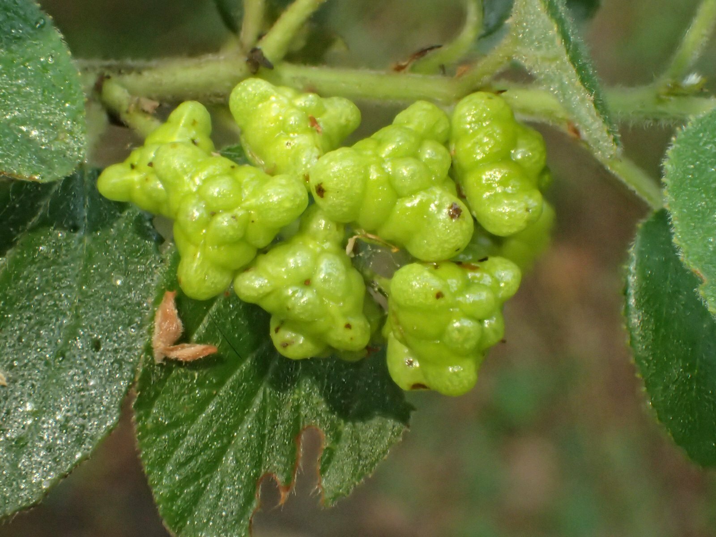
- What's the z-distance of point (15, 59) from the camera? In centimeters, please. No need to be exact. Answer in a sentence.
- From the viewpoint of this photo, point (15, 59) is 10 cm away.
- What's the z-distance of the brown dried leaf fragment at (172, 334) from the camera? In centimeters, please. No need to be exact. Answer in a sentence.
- From the viewpoint of this photo, the brown dried leaf fragment at (172, 334) is 11 cm away.
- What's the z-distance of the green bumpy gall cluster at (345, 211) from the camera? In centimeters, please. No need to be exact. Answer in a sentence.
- From the viewpoint of this photo, the green bumpy gall cluster at (345, 211) is 10 cm away.
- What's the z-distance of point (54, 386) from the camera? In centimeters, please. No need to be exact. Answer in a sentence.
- From the viewpoint of this photo, point (54, 386) is 11 cm away.
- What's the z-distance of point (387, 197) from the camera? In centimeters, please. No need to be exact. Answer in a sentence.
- From the viewpoint of this photo, point (387, 197) is 10 cm away.
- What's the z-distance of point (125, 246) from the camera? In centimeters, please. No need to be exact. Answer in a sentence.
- From the viewpoint of this photo, point (125, 246) is 11 cm away.
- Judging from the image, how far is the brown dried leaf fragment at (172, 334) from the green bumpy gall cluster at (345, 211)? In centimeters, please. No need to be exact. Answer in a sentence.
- The direct distance between the brown dried leaf fragment at (172, 334) and the green bumpy gall cluster at (345, 211) works out to 2 cm.
